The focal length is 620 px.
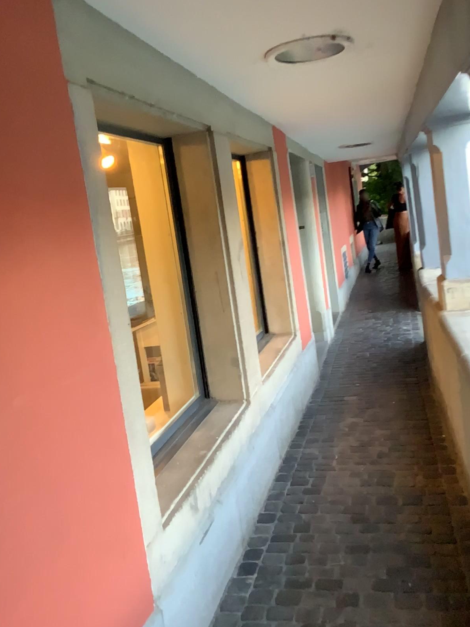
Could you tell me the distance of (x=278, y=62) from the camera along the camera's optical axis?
8.86 feet

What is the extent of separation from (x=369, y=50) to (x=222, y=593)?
2.35 metres

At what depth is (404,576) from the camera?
2396 mm

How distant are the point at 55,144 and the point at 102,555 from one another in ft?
3.49

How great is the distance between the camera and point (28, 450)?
1.38m

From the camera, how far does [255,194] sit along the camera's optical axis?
449 cm

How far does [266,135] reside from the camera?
4.39 metres

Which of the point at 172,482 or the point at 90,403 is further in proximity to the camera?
the point at 172,482

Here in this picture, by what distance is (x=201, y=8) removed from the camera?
1964 mm

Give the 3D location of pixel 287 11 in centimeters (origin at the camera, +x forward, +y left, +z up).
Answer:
(207, -18, 102)

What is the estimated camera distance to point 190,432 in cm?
282

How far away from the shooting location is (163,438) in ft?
8.93

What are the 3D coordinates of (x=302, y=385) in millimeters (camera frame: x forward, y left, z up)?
(4665, -501, -534)

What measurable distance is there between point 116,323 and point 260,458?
1671mm

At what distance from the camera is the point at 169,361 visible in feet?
10.7

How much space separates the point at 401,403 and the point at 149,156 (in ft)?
8.04

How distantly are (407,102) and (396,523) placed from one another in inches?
104

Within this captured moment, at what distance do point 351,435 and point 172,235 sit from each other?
5.61ft

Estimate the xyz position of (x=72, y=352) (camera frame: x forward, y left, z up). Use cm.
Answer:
(160, 41, -10)

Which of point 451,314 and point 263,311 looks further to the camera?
point 263,311

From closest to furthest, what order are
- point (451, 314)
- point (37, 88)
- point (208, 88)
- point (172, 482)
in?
1. point (37, 88)
2. point (172, 482)
3. point (208, 88)
4. point (451, 314)

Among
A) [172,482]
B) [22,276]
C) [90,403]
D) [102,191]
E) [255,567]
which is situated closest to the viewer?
[22,276]

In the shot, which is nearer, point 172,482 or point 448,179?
point 172,482
